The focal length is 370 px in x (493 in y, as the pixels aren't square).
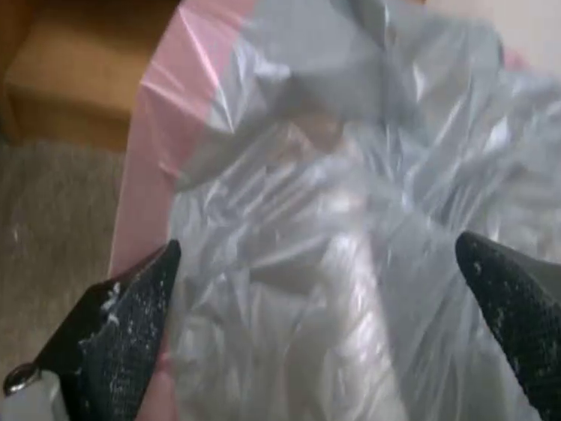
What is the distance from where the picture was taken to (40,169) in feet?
1.403

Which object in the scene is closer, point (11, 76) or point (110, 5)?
point (11, 76)

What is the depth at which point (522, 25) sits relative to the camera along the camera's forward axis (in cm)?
57.4

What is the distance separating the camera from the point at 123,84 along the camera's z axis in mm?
431

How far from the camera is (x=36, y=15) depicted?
1.415ft

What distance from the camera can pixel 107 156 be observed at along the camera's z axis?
0.458 meters

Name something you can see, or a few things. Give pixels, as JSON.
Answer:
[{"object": "bag", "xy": [349, 260]}]

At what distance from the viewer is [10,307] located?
0.366 m

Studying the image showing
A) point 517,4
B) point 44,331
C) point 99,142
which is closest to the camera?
point 44,331

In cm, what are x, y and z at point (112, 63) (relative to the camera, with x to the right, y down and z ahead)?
(-19.8, -13.0, 43.9)

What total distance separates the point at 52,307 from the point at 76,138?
154mm

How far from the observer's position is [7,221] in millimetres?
397

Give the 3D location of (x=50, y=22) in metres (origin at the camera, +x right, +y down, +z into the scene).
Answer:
(-0.271, -0.167, 0.438)

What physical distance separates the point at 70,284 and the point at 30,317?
41mm

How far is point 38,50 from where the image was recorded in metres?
0.415

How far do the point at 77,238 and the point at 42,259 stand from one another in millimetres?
37

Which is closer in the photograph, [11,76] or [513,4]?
[11,76]

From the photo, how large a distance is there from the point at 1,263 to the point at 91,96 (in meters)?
0.160
